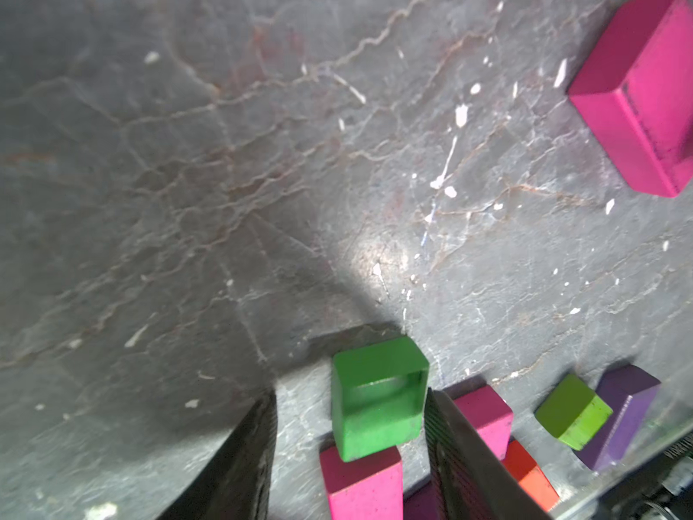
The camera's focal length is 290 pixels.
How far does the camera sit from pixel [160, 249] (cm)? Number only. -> 6.9
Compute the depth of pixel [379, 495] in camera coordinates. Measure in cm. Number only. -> 11.1
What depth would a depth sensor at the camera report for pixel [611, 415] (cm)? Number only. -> 16.9
